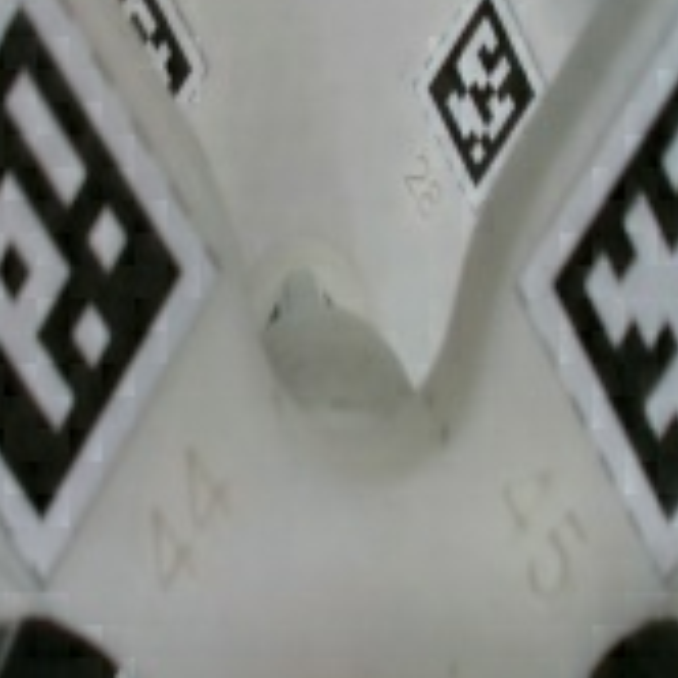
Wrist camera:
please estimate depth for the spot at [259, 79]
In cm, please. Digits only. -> 16.5
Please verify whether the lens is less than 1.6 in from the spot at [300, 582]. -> No.
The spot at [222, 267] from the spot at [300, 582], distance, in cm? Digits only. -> 2.0
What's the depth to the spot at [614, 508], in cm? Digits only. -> 6.9
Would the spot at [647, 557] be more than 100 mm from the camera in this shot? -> No.
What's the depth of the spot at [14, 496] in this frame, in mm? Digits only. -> 62
